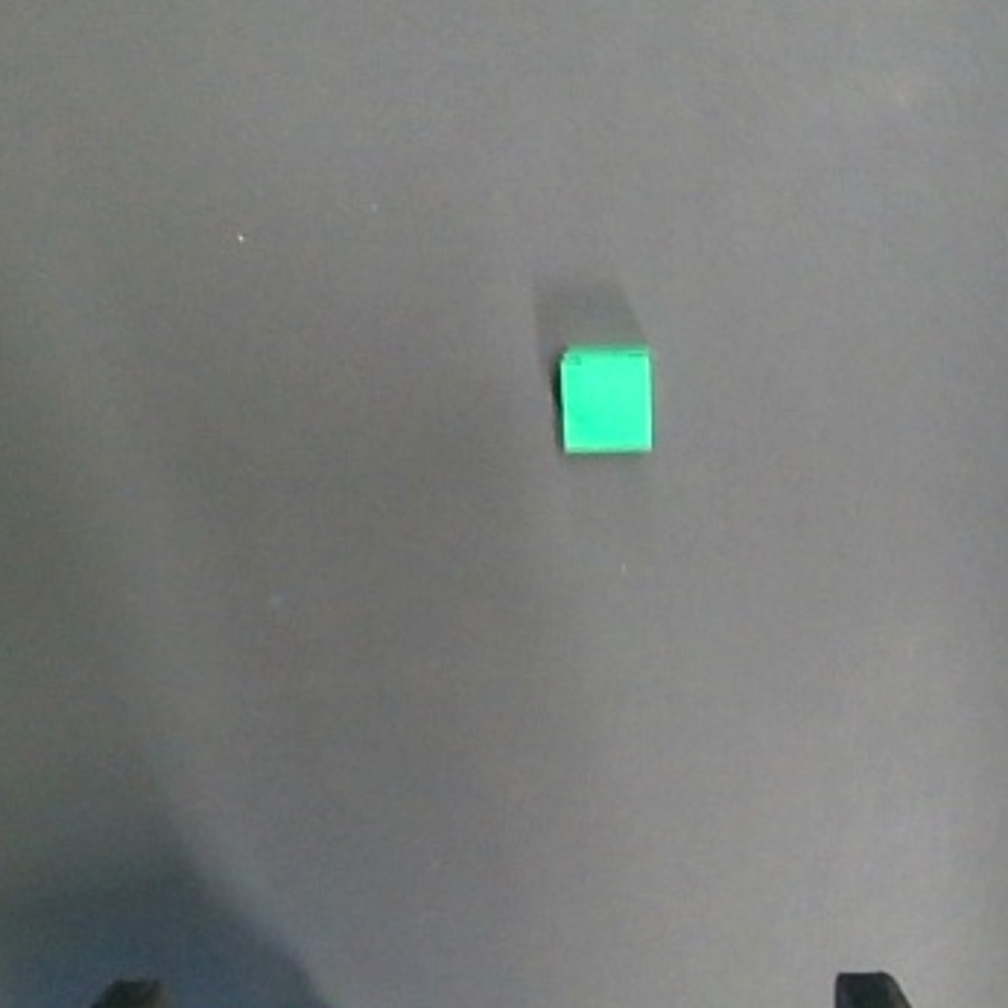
### Give me the width of the green cube at 606,384, please. Measure in meters. Format: JSON
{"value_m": 0.037}

### Please tell me the depth of the green cube at 606,384 as seen from the camera. Measure in meters. Format: JSON
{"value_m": 0.467}

